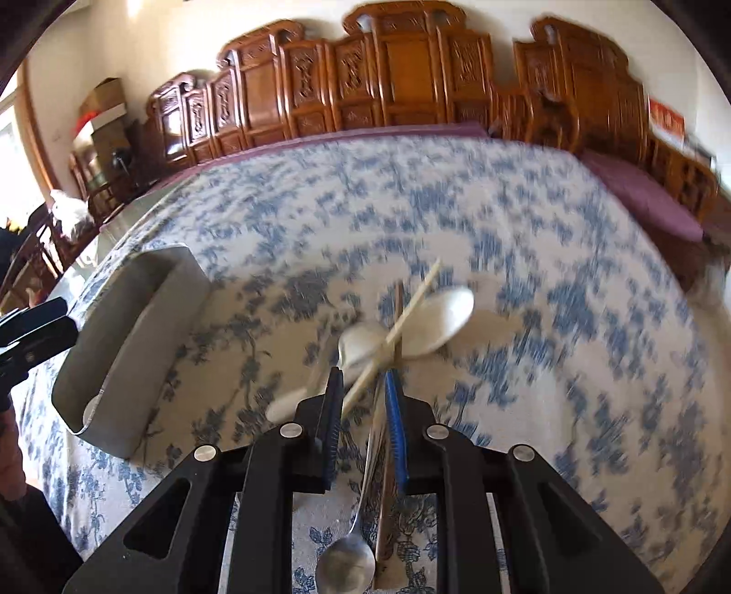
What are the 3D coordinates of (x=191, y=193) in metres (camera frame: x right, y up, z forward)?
(-0.396, 0.263, 0.520)

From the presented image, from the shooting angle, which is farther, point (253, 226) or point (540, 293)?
point (253, 226)

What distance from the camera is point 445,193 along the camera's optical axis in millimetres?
326

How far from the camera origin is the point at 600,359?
0.496 ft

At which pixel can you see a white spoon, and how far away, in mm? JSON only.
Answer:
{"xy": [439, 320], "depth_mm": 184}

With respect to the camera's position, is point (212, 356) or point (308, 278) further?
point (308, 278)

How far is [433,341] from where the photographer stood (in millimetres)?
179

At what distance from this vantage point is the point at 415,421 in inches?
3.44

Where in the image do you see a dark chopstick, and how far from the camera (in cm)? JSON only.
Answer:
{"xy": [386, 512], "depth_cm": 12.0}

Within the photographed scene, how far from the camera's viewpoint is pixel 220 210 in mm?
403

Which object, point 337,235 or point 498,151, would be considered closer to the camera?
point 337,235

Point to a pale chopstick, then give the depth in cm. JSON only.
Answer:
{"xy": [413, 304], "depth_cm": 19.5}

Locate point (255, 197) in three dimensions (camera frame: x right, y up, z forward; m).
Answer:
(-0.176, 0.179, 0.407)

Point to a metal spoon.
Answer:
[346, 567]

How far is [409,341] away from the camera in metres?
0.185

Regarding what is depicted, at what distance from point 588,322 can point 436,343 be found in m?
0.134

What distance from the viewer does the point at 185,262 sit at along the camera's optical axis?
22.0cm

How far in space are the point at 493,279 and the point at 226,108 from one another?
1574mm

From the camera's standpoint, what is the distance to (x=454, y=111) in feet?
2.956

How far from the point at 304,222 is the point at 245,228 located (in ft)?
0.292

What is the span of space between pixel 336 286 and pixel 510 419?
0.555 ft
